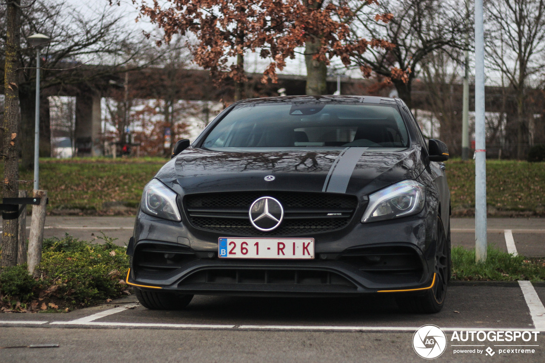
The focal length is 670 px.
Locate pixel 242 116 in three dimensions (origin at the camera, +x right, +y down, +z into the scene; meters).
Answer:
(-0.26, -0.56, 5.76)

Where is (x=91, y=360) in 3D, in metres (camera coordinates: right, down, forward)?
(-0.91, 0.90, 3.35)

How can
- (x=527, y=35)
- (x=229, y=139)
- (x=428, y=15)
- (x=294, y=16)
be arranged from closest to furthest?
1. (x=229, y=139)
2. (x=294, y=16)
3. (x=428, y=15)
4. (x=527, y=35)

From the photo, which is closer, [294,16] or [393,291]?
[393,291]

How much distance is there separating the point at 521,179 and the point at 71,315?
1669cm

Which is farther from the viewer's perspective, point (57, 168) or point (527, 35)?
point (527, 35)

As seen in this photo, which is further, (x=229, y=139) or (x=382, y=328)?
(x=229, y=139)

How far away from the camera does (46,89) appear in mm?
29609

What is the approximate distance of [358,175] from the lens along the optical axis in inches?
163

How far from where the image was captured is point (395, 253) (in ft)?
13.1

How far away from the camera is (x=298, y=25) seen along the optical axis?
10.8 metres

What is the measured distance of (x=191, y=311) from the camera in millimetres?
4762

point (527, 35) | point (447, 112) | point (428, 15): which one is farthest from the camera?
point (447, 112)

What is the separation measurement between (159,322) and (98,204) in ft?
43.1

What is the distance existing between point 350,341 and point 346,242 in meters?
0.59

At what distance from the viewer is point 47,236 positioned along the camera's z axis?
34.3 ft

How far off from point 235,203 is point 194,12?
7.81 metres

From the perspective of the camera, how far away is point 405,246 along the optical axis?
3949 mm

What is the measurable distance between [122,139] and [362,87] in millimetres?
16124

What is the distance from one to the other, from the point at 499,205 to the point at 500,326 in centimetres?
1217

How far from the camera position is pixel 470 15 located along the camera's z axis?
21.6 metres

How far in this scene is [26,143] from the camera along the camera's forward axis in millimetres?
23609

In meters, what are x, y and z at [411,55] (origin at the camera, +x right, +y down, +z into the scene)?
(4.90, -4.44, 23.47)
